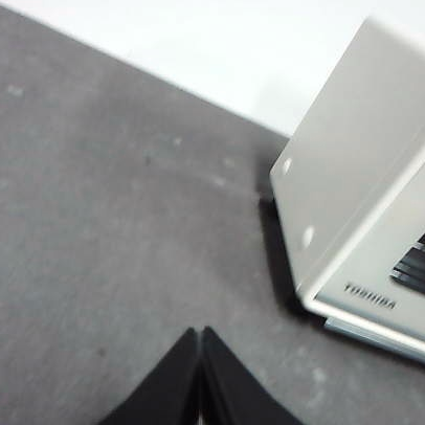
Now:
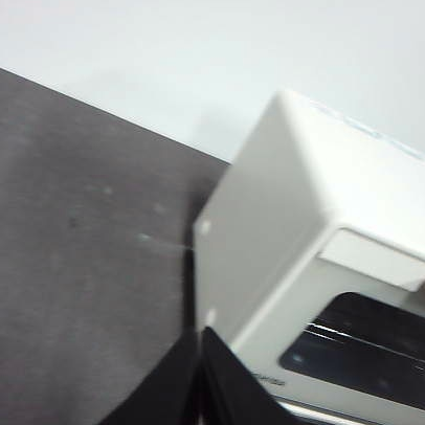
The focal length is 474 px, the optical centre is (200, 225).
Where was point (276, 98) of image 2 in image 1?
[368, 21]
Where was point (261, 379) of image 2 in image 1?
[366, 299]
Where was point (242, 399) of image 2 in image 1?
on the gripper
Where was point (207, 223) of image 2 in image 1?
[288, 161]
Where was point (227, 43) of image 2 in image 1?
[294, 6]
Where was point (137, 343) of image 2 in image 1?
[225, 268]
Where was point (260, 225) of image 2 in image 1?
[366, 129]
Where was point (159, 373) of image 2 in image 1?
on the gripper
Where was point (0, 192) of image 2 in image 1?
[77, 126]
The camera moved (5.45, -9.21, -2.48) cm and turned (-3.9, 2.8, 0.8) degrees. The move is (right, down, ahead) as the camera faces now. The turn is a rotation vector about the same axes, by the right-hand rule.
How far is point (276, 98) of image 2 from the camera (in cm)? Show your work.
In image 1: (368, 21)
Lens distortion: small
Without the rotation = (368, 21) rotated by (3.9, -2.8, -0.8) degrees = (344, -17)
Shift in y = -17 - 98 = -115 px
Pixels from centre = -17 - 225 = -242 px
Depth = (focal length × move down - pixels from centre × move ahead) / shift = (474 × (-9.21) - (-242) × (-2.48)) / (-115) = (-4365.54 - 600.16) / (-115) = -4965.7 / (-115) = 43.2 cm
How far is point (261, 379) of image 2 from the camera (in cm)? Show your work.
In image 1: (366, 299)
Lens distortion: small
Without the rotation = (366, 299) rotated by (3.9, -2.8, -0.8) degrees = (340, 263)
Shift in y = 263 - 379 = -116 px
Pixels from centre = 263 - 225 = 38 px
Depth = (focal length × move down - pixels from centre × move ahead) / shift = (474 × (-9.21) - 38 × (-2.48)) / (-116) = (-4365.54 - (-94.24)) / (-116) = -4271.3 / (-116) = 36.8 cm
